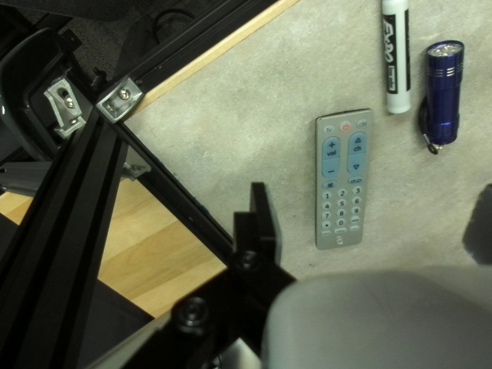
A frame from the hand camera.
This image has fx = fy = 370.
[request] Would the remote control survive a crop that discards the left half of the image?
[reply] yes
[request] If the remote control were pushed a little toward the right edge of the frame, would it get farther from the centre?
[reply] yes
